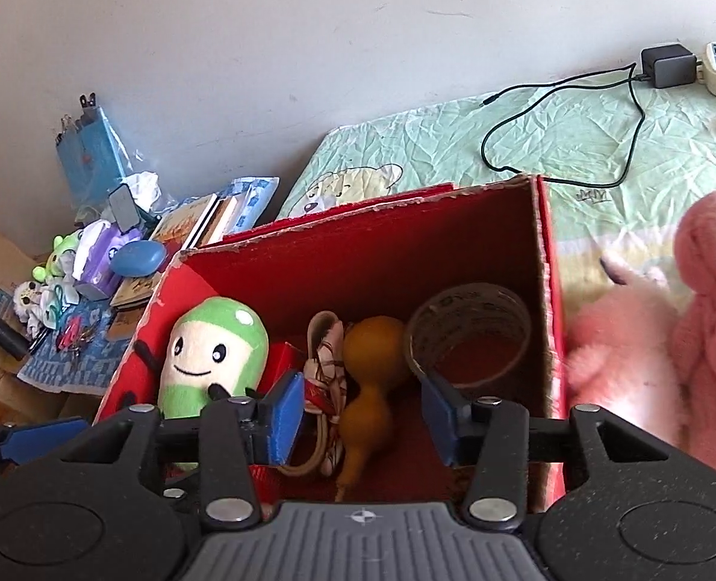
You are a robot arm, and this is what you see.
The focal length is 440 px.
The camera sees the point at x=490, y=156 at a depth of 457 mm.
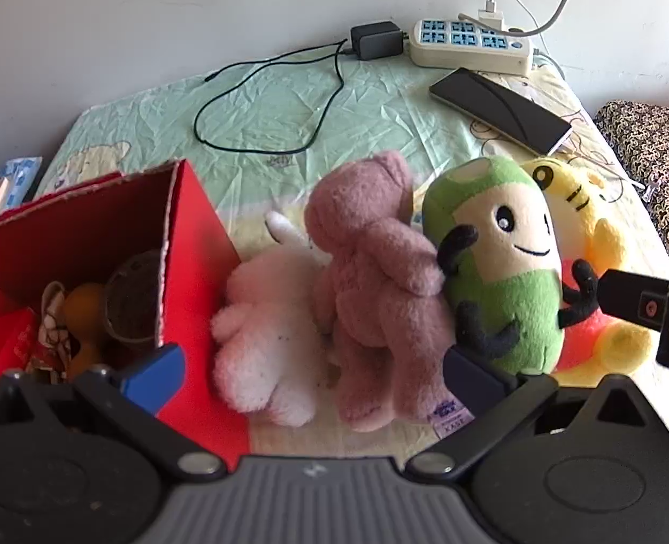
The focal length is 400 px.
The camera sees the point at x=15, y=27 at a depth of 381 mm.
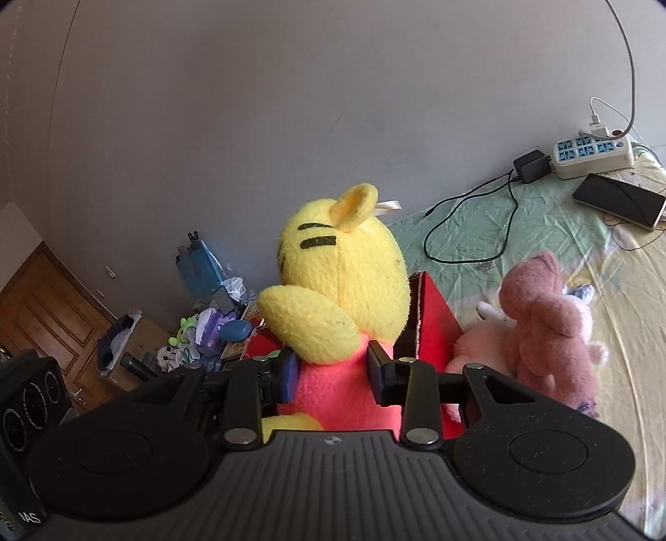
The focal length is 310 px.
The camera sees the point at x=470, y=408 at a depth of 70 mm.
